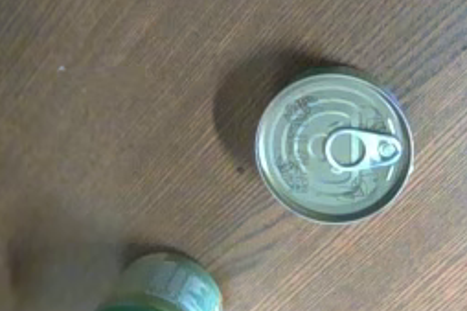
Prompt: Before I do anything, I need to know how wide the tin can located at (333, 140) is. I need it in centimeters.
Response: 7.5 cm.

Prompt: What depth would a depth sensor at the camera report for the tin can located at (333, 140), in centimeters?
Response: 29.1 cm.

